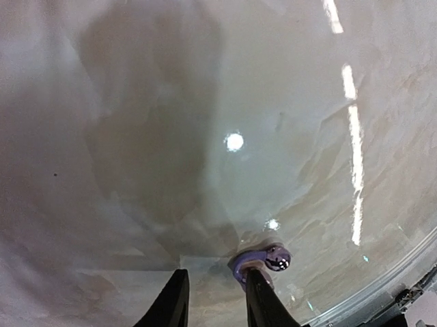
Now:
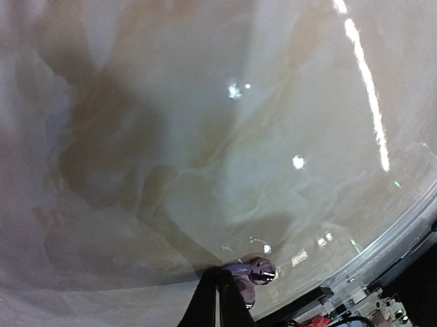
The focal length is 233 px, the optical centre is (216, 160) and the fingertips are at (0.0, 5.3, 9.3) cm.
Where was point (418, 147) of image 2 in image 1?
[392, 229]
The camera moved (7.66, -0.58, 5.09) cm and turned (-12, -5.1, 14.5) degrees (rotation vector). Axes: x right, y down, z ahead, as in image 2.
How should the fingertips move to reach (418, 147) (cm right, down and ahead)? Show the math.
Same point in image 1: (392, 229)
Lens distortion: too large to triangulate
Depth by eye ≈ 9.5 cm
Right of the camera ≈ 11.1 cm
Down from the camera ≈ -0.7 cm
From the fingertips = (right, down, depth) − fingertips = (11.1, -0.7, 9.5) − (0.0, 5.3, 9.3) = (11.1, -6.0, 0.2) cm
Is that point where the fingertips would close? no
